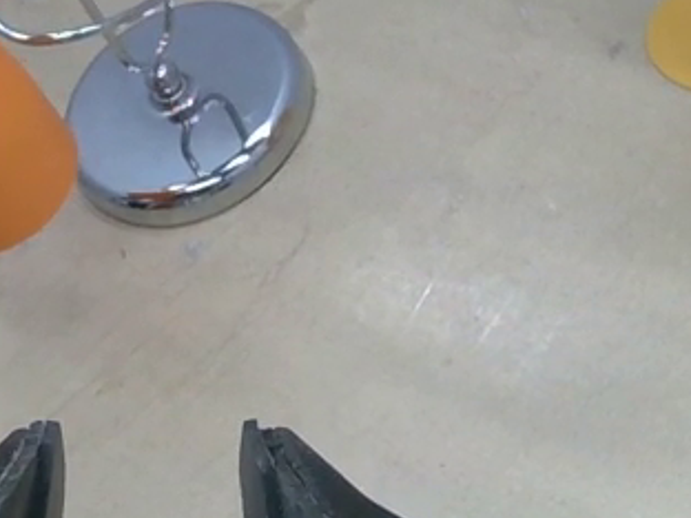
The distance from the camera to the spot at pixel x=444, y=78 is 52.4 centimetres.
Looking through the camera, the spot at pixel x=160, y=395 is about 47.0 centimetres away.
From the viewpoint of this photo, the spot at pixel x=364, y=461 is 43.3 centimetres away.
The camera's distance to the spot at pixel x=599, y=361 comes out to 43.2 centimetres.
Seen from the camera, the spot at pixel x=12, y=355 lies at a depth of 50.1 centimetres.
The spot at pixel x=404, y=240 lies at roughly 48.2 centimetres from the camera.
In camera coordinates, the spot at pixel x=200, y=328 has a depth of 48.3 centimetres.
